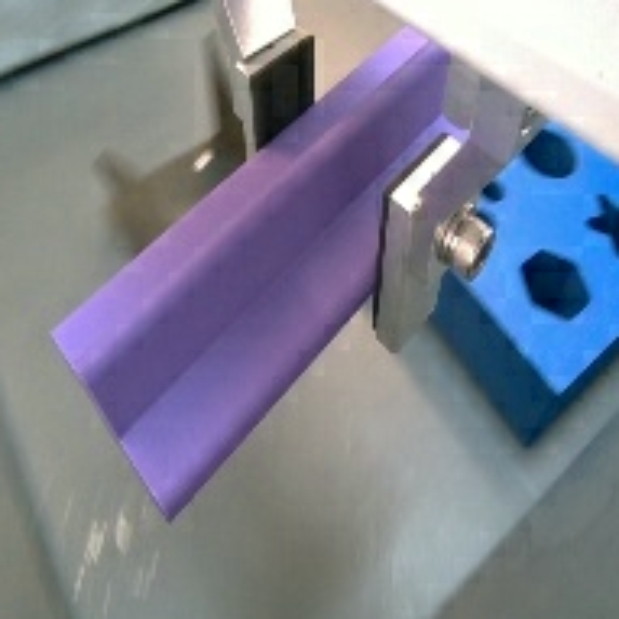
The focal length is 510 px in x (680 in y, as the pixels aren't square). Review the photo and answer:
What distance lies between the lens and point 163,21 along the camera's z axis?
0.54m

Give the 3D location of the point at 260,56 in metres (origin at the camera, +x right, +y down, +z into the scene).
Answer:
(-0.012, -0.047, 0.128)

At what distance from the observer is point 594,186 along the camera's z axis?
0.36 metres

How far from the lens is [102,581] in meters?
0.27

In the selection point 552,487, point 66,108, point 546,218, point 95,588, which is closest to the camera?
point 95,588

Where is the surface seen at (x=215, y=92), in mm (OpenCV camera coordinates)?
(-74, -129, 409)

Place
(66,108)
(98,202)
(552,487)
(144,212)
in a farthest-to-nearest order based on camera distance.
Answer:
(66,108)
(98,202)
(144,212)
(552,487)

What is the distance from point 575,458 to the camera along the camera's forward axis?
1.019 feet

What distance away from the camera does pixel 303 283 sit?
126 millimetres

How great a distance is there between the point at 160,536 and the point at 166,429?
0.648ft

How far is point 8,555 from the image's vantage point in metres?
0.26

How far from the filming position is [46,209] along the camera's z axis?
404mm

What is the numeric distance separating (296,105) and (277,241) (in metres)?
0.03

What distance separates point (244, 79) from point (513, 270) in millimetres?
240

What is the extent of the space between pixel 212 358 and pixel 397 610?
201mm

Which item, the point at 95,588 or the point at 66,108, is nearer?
the point at 95,588

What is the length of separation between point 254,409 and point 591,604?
0.626 ft

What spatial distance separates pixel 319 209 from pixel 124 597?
0.22m

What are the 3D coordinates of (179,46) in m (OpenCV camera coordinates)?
(-0.129, -0.195, 0.514)

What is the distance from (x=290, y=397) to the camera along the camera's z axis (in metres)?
0.33

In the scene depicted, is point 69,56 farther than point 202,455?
Yes

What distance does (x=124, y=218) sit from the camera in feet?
1.31
